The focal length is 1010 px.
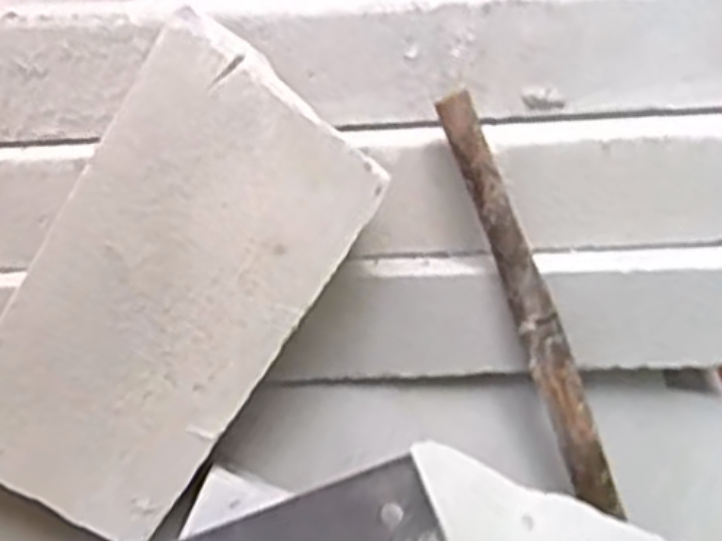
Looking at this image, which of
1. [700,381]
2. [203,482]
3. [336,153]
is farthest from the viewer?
[700,381]

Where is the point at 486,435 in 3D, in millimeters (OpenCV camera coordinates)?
(86, 113, 679)

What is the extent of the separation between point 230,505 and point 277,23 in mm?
290

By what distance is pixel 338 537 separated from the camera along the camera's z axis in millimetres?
551

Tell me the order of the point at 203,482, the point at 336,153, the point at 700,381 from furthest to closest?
the point at 700,381, the point at 203,482, the point at 336,153

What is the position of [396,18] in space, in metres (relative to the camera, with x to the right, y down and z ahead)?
(0.022, -0.151, 0.631)

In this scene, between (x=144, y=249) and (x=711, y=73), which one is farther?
(x=711, y=73)

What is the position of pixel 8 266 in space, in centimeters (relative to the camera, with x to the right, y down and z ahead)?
(-22.6, -0.1, 65.3)

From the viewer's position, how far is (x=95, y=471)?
0.583 meters

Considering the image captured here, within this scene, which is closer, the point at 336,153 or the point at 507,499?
the point at 336,153

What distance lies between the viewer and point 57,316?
56.7cm

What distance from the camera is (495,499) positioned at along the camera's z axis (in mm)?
617

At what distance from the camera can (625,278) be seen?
0.643 m

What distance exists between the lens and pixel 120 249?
0.560 m

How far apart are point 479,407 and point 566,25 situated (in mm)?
252

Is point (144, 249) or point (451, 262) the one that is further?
point (451, 262)

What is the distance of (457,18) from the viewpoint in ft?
2.080

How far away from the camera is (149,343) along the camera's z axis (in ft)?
1.865

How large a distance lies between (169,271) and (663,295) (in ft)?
1.022

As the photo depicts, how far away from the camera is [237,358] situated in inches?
22.48

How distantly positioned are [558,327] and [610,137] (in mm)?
122

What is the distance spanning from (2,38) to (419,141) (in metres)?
0.257

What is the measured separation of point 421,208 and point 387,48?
102mm
